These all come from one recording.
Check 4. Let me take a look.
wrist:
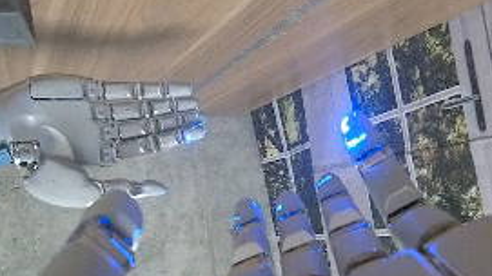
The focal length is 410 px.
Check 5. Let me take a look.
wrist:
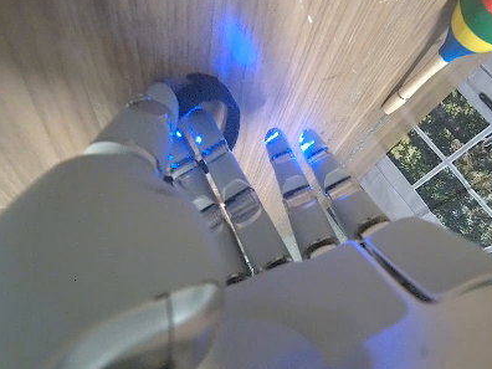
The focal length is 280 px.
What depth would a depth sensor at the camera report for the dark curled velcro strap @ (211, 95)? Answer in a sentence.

Along the camera's viewing axis, the dark curled velcro strap @ (211, 95) is 14.3cm out.

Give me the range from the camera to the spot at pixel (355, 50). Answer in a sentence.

The camera's distance to the spot at pixel (355, 50) comes out to 20.5cm.

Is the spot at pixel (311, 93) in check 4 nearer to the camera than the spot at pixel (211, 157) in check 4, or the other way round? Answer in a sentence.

Comparing how far the spot at pixel (211, 157) in check 4 and the spot at pixel (311, 93) in check 4 are from the camera, the nearer is the spot at pixel (311, 93) in check 4.

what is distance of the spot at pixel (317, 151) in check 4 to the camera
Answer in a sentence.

Measured from the camera, the spot at pixel (317, 151) in check 4 is 88.7cm away.

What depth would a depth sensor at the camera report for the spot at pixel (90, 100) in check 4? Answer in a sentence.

Looking through the camera, the spot at pixel (90, 100) in check 4 is about 43.5cm away.

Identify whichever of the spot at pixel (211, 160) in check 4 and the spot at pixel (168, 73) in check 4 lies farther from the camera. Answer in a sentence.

Between the spot at pixel (211, 160) in check 4 and the spot at pixel (168, 73) in check 4, the object deeper in the scene is the spot at pixel (211, 160) in check 4.

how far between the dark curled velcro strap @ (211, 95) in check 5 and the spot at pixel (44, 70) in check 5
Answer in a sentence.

Going straight from the dark curled velcro strap @ (211, 95) in check 5 to the spot at pixel (44, 70) in check 5 covers 6.6cm.

